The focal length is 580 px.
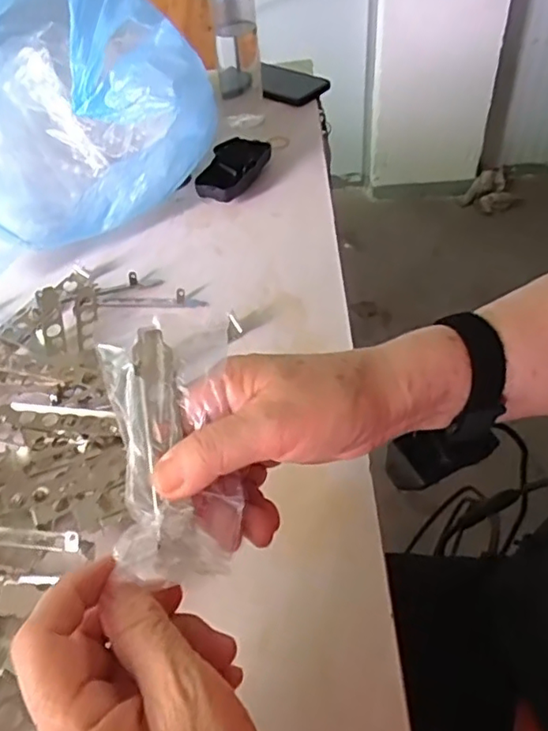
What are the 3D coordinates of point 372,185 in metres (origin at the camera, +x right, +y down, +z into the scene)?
(0.296, -0.546, 1.738)

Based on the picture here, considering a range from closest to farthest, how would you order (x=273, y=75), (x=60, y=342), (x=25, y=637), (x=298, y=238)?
1. (x=25, y=637)
2. (x=60, y=342)
3. (x=298, y=238)
4. (x=273, y=75)

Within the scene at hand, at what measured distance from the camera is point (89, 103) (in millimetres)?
518

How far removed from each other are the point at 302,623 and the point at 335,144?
5.300 feet

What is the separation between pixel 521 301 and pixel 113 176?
0.402 m

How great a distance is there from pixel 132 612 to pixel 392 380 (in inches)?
6.34

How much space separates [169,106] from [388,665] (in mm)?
460

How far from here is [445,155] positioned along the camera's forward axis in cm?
168.3

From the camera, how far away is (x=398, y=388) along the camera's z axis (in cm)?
30.3

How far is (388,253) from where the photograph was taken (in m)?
1.664

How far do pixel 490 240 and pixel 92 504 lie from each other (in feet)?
5.073

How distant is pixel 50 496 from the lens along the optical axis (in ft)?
1.289

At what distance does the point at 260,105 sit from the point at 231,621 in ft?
2.107

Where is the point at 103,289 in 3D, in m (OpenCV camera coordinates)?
(-0.157, -0.071, 0.521)

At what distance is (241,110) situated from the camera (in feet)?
2.504

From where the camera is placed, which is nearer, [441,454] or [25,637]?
[25,637]

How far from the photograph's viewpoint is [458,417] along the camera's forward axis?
1.143 ft

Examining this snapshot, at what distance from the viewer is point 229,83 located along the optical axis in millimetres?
728

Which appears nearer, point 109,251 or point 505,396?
point 505,396

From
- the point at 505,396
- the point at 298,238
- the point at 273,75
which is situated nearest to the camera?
the point at 505,396

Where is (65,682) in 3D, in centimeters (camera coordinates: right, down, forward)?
(-7.8, 11.7, 22.6)

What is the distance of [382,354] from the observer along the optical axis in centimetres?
31.4

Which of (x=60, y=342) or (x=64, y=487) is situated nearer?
(x=64, y=487)
